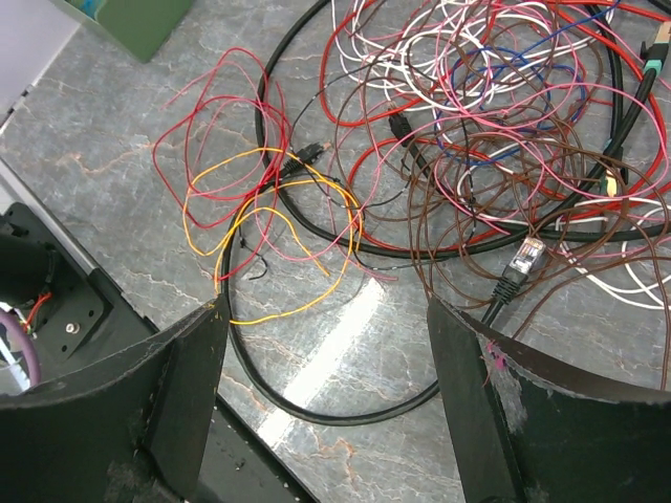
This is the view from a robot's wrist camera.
how much distance between gripper fingers and the green box near column 138, row 25
A rough figure will do. Say it as you would aloud.
=> Forty-three centimetres
